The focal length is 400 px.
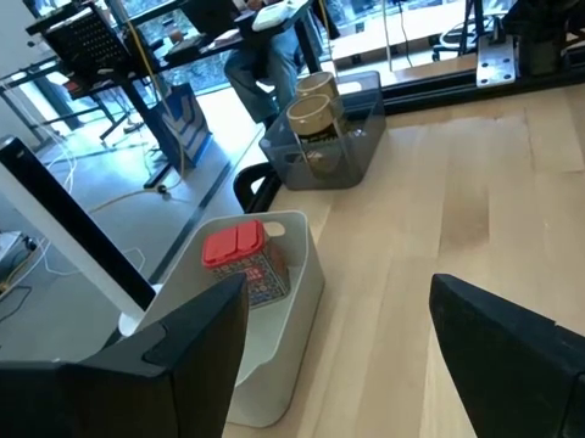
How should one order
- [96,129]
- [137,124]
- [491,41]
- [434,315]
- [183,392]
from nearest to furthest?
[183,392], [434,315], [491,41], [137,124], [96,129]

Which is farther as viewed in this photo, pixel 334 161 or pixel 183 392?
pixel 334 161

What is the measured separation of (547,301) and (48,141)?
4.774 metres

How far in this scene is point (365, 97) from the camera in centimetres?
60.1

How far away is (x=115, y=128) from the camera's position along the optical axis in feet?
12.706

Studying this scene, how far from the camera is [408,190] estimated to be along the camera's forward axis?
19.40 inches

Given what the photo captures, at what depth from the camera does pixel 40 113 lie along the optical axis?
3.990 meters

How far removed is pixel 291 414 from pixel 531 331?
0.989 feet

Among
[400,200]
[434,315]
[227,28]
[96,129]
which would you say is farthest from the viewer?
[96,129]

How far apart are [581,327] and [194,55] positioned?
2116mm

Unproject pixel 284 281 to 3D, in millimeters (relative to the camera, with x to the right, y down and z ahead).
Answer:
(-9, 68, 425)

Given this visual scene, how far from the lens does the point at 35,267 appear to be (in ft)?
8.096

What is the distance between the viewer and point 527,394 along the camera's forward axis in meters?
0.066

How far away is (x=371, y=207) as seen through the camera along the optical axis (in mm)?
495

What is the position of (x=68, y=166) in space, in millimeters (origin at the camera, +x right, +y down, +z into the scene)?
(-2249, -533, 3948)

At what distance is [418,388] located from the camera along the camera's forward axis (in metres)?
0.309

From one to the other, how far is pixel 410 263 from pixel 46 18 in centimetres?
249.4

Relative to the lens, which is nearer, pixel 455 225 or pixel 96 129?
pixel 455 225

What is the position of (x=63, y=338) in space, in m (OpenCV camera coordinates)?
(-1.076, 0.565, 1.837)

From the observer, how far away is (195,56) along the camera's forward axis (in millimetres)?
2051

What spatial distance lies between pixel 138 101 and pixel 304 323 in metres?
2.763

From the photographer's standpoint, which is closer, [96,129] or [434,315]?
[434,315]

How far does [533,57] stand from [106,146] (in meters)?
4.038
